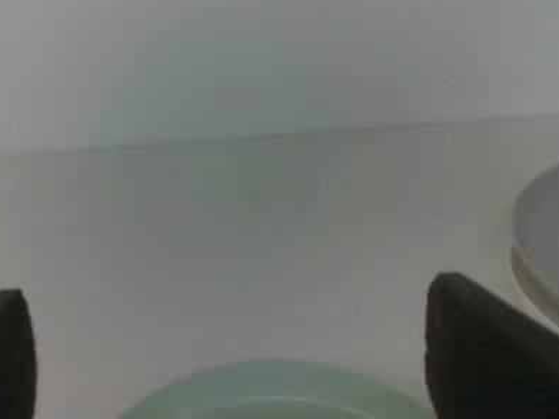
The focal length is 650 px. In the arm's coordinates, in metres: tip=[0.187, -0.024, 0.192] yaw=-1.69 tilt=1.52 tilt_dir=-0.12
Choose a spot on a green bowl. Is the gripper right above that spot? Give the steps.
Green bowl: at (279, 395)
Going straight down, the gripper lands: below the image
Error right in the image ≈ 0.031 m
Error up in the image ≈ 0.169 m
Image right, in the arm's axes = (cos(yaw), sin(yaw)) = (cos(-1.69), sin(-1.69)) = (-0.119, -0.993)
Image up, in the arm's axes = (-sin(yaw), cos(yaw)) = (0.993, -0.119)
Move = error right × image right + error up × image up = 0.031 × (-0.119, -0.993) + 0.169 × (0.993, -0.119) = (0.164, -0.051) m
Goal = tip + move = (0.187, -0.024) + (0.164, -0.051) = (0.351, -0.075) m
Distance to move = √(0.164² + (-0.051)²) = 0.172 m
Lined up (within 0.02 m)? 0.172 ≥ 0.02, so no
